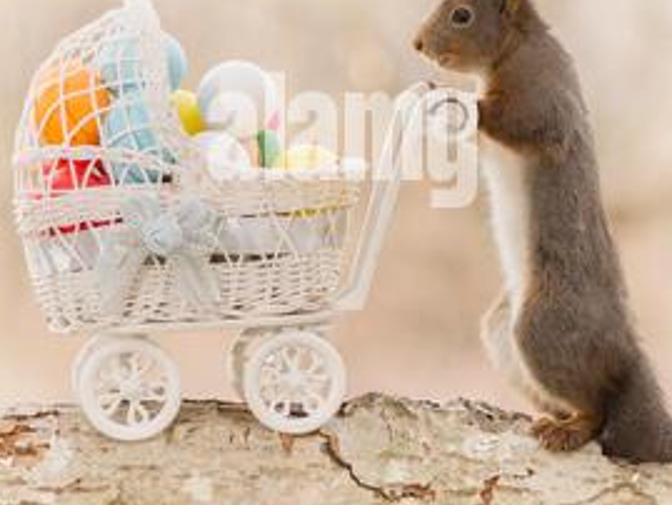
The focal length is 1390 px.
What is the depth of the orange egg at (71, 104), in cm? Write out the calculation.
Opposite edges: (71, 61), (71, 147)
Real span ≈ 14.1 cm
Span in pixels = 147 − 61 = 86 px
Depth = focal length × real span ÷ span in pixels = 1390 × 14.1 ÷ 86 = 227.9 cm
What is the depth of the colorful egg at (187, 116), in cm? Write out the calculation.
Opposite edges: (180, 88), (197, 134)
Real span ≈ 8.4 cm
Span in pixels = √((197 − 180)² + (134 − 88)²) = 49 px
Depth = focal length × real span ÷ span in pixels = 1390 × 8.4 ÷ 49 = 238.3 cm
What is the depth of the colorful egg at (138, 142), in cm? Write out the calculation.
Opposite edges: (137, 90), (137, 184)
Real span ≈ 15.4 cm
Span in pixels = 184 − 90 = 94 px
Depth = focal length × real span ÷ span in pixels = 1390 × 15.4 ÷ 94 = 227.7 cm
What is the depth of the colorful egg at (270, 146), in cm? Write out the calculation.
Opposite edges: (266, 129), (270, 167)
Real span ≈ 6.7 cm
Span in pixels = √((270 − 266)² + (167 − 129)²) = 38 px
Depth = focal length × real span ÷ span in pixels = 1390 × 6.7 ÷ 38 = 245.1 cm
